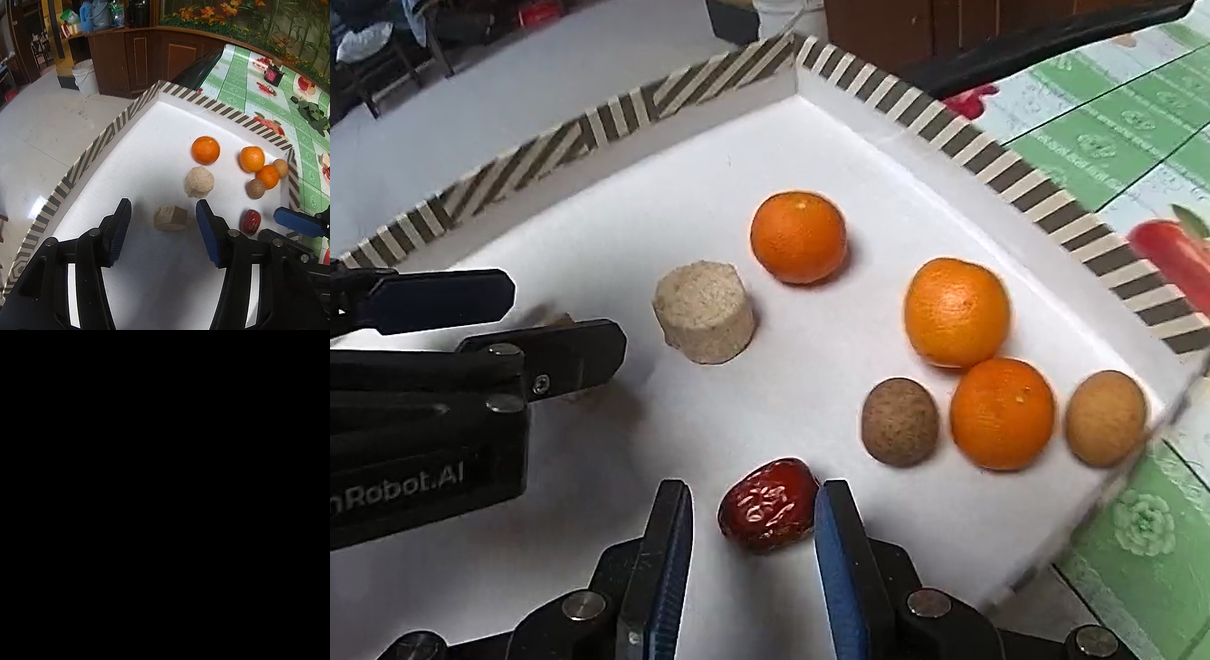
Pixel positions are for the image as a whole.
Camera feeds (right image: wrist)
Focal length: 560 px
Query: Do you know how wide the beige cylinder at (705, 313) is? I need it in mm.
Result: 30 millimeters.
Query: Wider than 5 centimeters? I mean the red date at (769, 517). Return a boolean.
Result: False
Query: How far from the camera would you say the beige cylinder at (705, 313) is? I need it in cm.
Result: 16.9 centimeters.
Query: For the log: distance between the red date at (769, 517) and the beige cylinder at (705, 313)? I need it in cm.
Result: 6.6 centimeters.
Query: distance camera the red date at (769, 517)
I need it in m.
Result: 0.134 meters.
